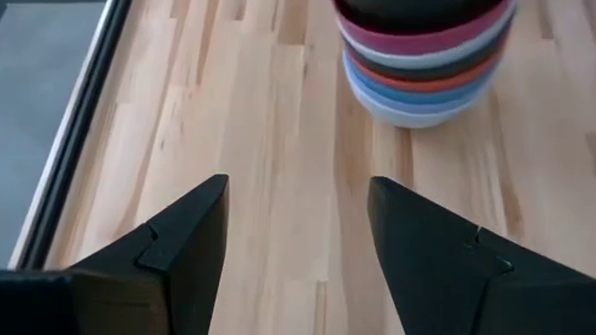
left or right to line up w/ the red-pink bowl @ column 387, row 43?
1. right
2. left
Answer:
1. right
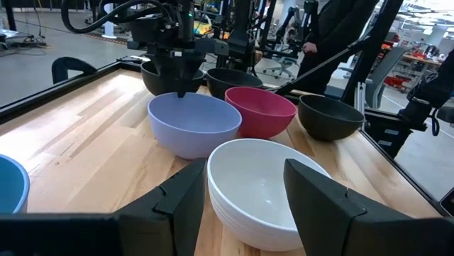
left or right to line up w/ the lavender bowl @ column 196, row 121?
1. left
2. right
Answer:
1. left
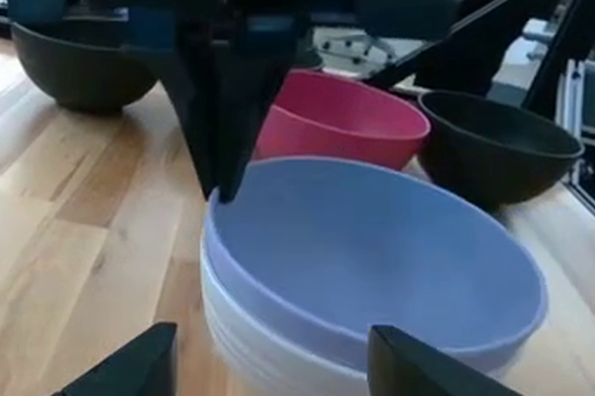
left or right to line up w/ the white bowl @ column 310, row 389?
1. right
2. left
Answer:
1. right
